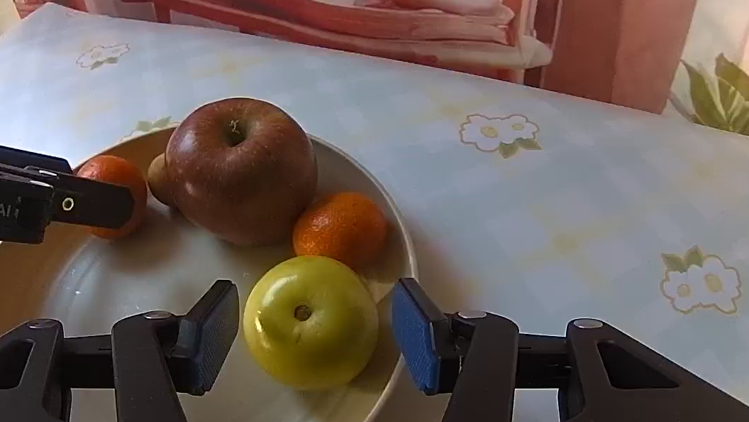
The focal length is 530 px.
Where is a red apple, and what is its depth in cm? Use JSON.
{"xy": [239, 158], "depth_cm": 20.5}
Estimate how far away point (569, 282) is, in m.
0.21
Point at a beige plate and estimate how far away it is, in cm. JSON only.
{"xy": [81, 280], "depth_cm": 23.3}
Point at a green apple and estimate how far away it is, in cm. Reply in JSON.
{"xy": [310, 322], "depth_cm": 16.3}
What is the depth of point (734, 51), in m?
0.31
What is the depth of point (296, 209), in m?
0.21
